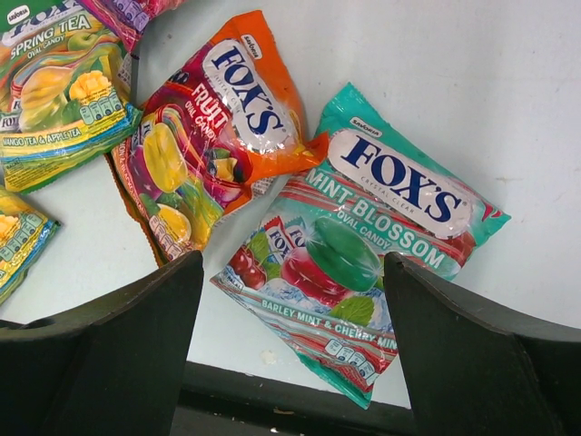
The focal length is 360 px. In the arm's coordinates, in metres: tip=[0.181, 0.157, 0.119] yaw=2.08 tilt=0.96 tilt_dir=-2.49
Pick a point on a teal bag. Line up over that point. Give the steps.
Teal bag: at (390, 213)
Spot straight below the gripper: (316, 253)
Gap right in the picture ≈ 0.045 m
Gap up in the picture ≈ 0.024 m
Picture right, in the arm's axes = (cos(yaw), sin(yaw)) = (cos(2.08), sin(2.08)) = (-0.487, 0.873)
Picture up, in the arm's axes = (-sin(yaw), cos(yaw)) = (-0.873, -0.487)
Move = gap right × picture right + gap up × picture up = 0.045 × (-0.487, 0.873) + 0.024 × (-0.873, -0.487) = (-0.043, 0.028) m
New position = tip + move = (0.181, 0.157) + (-0.043, 0.028) = (0.138, 0.185) m
Length of the move = √((-0.043)² + 0.028²) = 0.051 m
Already lined up (within 0.02 m)? 0.051 ≥ 0.02, so no
